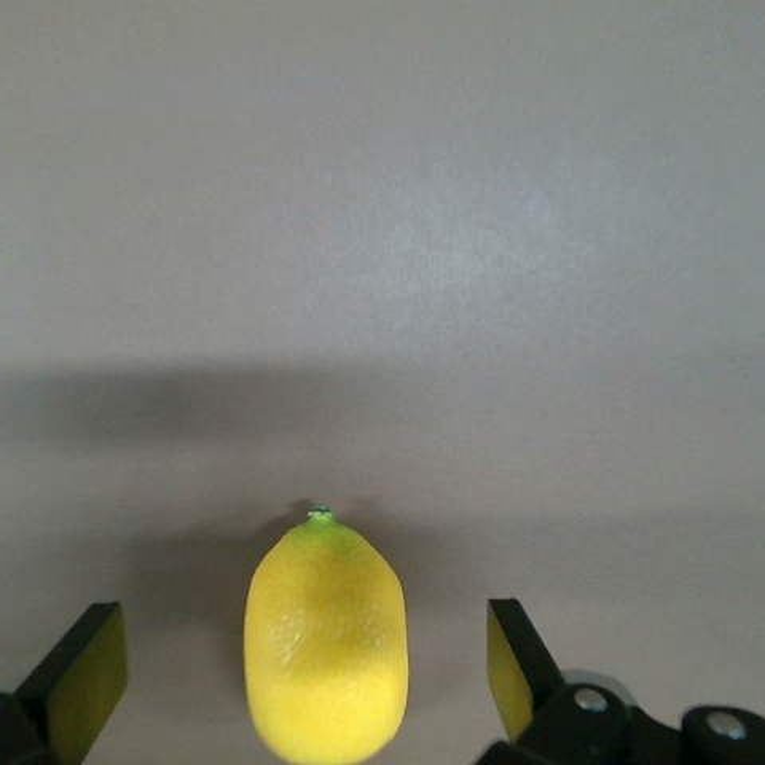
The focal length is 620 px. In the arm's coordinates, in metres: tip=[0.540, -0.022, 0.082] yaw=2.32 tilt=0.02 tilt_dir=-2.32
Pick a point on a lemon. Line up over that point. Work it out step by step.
Lemon: pixel (324, 609)
Going straight down, the gripper lands at: (316, 536)
Offset right in the image: about 0.003 m
Offset up in the image: about -0.018 m
Image right, in the arm's axes = (cos(yaw), sin(yaw)) = (cos(2.32), sin(2.32)) = (-0.681, 0.732)
Image up, in the arm's axes = (-sin(yaw), cos(yaw)) = (-0.732, -0.681)
Move = offset right * image right + offset up * image up = 0.003 * (-0.681, 0.732) + (-0.018) * (-0.732, -0.681) = (0.011, 0.014) m
Target = tip + move = (0.540, -0.022) + (0.011, 0.014) = (0.551, -0.008) m
Length of the move = sqrt(0.011^2 + 0.014^2) = 0.018 m
Lined up to begin with (within 0.02 m)? 0.018 < 0.02, so yes
